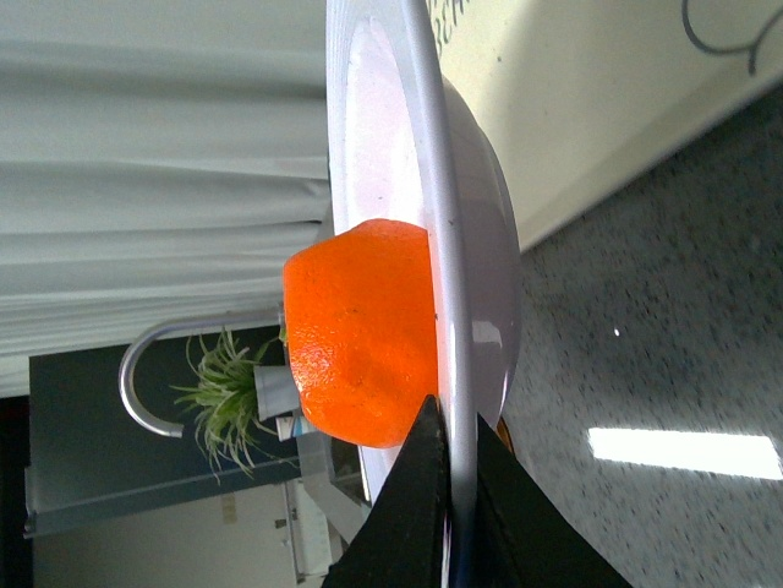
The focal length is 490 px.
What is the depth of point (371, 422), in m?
0.13
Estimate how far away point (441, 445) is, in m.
0.08
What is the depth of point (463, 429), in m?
0.08
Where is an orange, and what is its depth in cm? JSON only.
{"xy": [357, 290], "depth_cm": 12.9}
